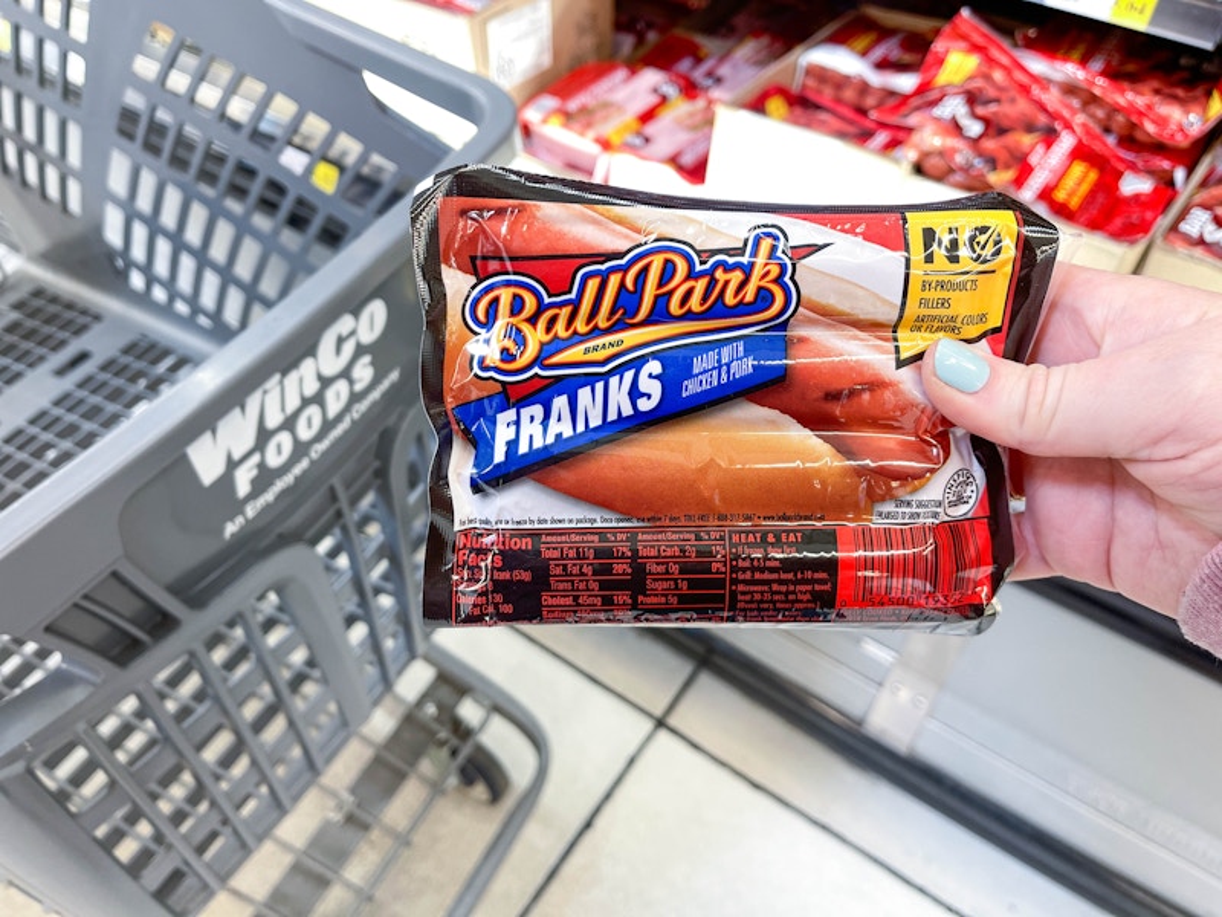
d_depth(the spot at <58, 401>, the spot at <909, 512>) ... 170 millimetres
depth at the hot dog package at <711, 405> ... 366 millimetres
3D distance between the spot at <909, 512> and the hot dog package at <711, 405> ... 71 millimetres
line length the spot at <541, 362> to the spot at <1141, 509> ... 215 millimetres
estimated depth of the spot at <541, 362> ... 362 millimetres
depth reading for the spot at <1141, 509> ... 411 millimetres
